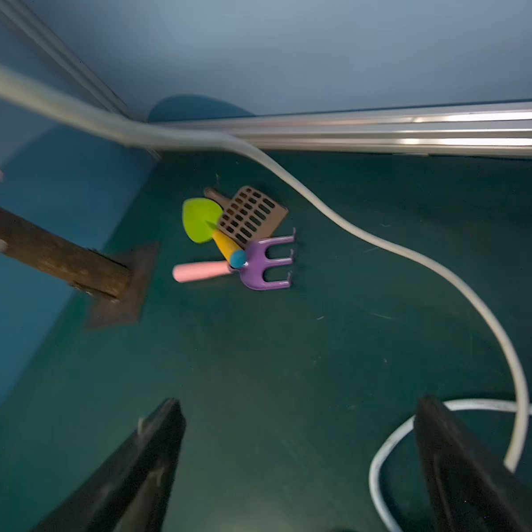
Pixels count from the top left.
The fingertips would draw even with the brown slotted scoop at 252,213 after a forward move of 36.7 cm.
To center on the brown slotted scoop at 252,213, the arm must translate left.
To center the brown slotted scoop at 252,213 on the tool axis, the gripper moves 6.6 cm left and 6.9 cm down.
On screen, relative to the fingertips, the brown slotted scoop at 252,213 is higher.
